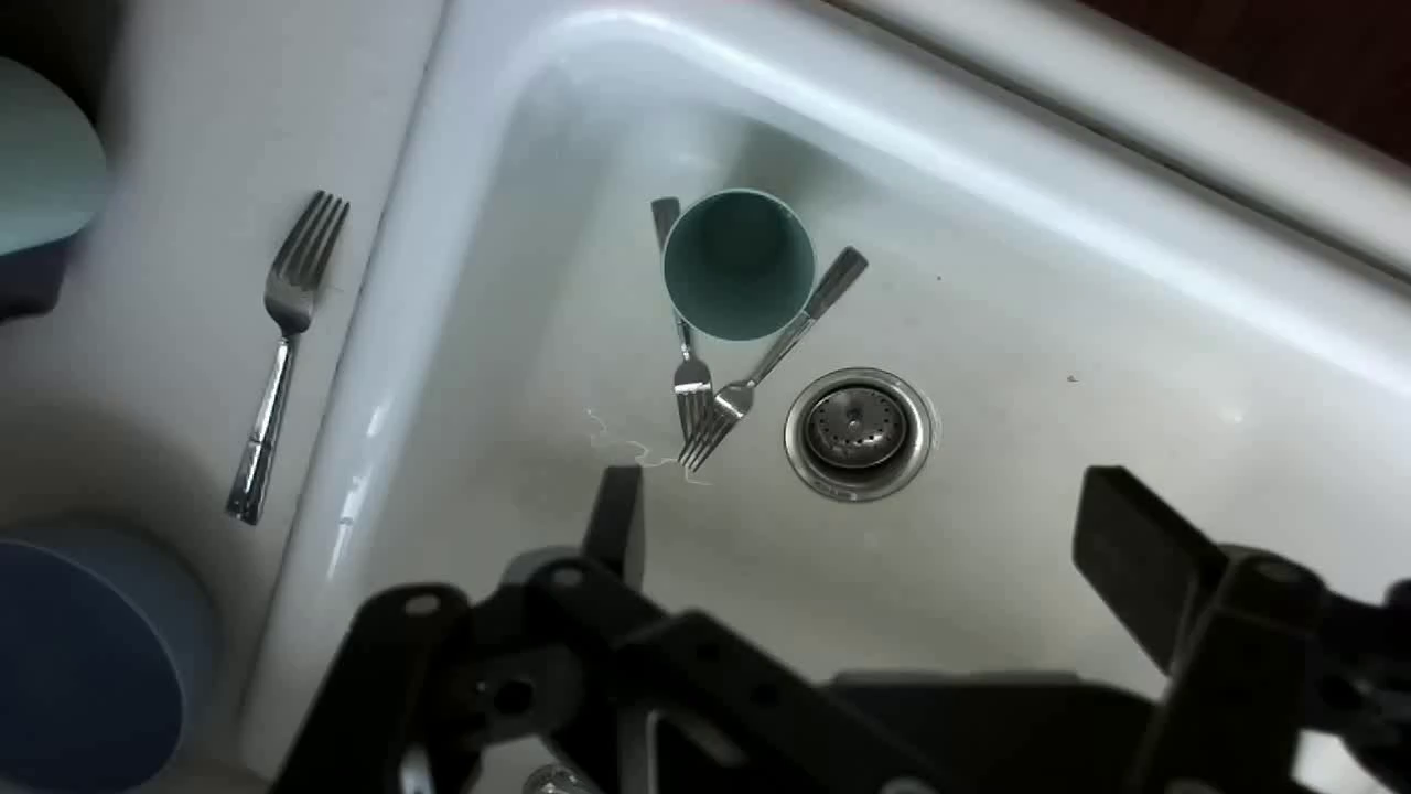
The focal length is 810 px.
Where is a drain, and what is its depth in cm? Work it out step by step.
Pixel: (855, 429)
Edges: (794, 402), (921, 466)
Size in the image = sqrt((921 - 794)^2 + (466 - 402)^2) = 142 px
Real size ≈ 11.7 cm
Depth = focal length * real size / size in the image = 810 * 11.7 / 142 = 66.7 cm
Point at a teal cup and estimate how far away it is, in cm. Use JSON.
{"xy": [739, 264], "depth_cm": 56.1}
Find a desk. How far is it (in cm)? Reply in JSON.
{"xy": [176, 331], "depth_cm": 44.4}
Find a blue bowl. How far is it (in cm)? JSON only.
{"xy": [88, 661], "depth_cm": 50.5}
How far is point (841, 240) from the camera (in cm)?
57.8
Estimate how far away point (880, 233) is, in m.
0.57
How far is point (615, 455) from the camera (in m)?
0.64
